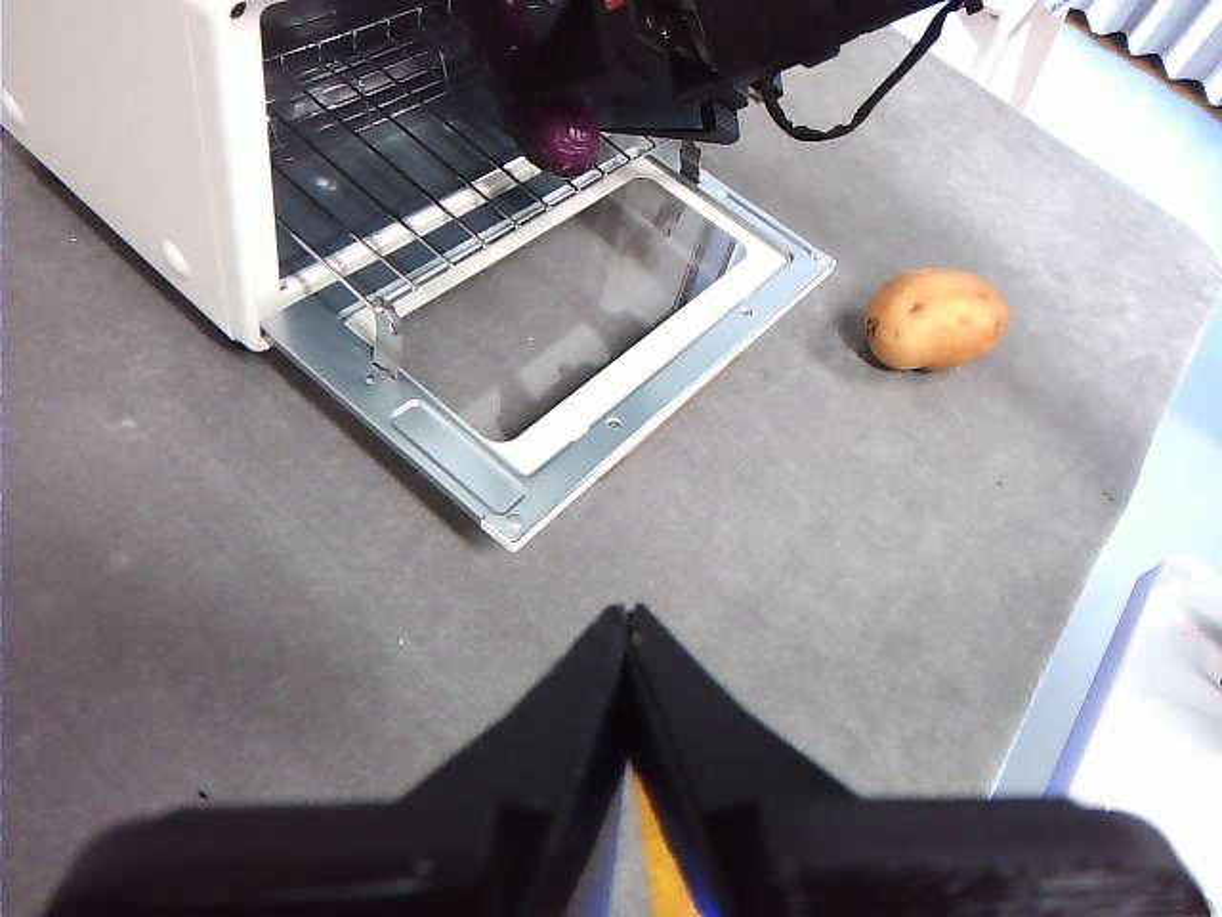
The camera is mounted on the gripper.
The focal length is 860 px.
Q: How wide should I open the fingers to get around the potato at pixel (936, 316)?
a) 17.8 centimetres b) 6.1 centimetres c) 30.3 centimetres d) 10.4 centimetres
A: b)
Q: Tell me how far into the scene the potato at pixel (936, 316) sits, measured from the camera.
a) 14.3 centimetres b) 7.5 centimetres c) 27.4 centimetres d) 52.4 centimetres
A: d)
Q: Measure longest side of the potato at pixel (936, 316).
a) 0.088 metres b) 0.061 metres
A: a)
